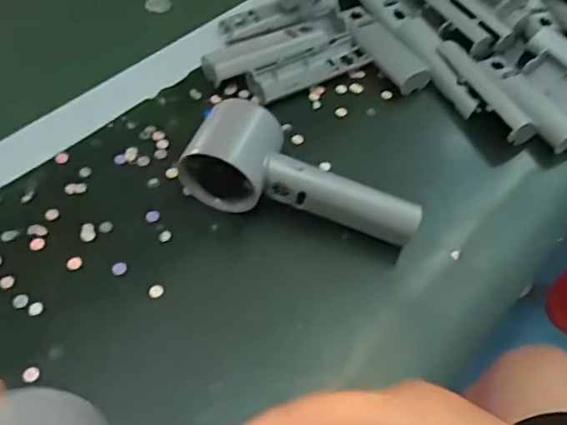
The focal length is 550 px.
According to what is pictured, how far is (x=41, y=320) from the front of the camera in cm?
32.9

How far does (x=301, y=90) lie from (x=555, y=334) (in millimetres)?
1056

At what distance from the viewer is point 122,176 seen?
1.286 ft

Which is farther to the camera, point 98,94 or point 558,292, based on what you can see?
point 558,292

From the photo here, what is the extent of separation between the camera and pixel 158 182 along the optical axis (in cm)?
39.0

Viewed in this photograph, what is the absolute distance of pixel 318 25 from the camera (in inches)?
18.70

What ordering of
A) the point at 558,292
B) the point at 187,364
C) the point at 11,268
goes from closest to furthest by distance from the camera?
the point at 187,364, the point at 11,268, the point at 558,292

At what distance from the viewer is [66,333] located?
325mm

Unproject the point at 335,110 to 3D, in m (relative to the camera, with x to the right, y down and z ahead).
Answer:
(0.042, -0.083, 0.444)

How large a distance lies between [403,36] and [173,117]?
21.7cm

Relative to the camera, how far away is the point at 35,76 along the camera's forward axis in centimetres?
81.3

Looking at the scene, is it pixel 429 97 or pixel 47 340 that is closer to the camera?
pixel 47 340

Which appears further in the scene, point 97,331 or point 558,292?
point 558,292

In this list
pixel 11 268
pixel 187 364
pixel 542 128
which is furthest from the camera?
pixel 542 128

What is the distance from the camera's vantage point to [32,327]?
12.83 inches

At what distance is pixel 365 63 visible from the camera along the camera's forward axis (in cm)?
47.1

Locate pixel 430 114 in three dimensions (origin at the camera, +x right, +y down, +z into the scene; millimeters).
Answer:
(122, -81, 455)

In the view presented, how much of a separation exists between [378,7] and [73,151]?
29.2 cm

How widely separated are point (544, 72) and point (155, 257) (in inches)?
14.22

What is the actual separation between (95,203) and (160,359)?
4.96 inches

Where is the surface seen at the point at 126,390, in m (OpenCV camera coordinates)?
(-0.085, 0.097, 0.297)

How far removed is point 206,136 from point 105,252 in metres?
0.100

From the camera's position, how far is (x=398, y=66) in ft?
1.505
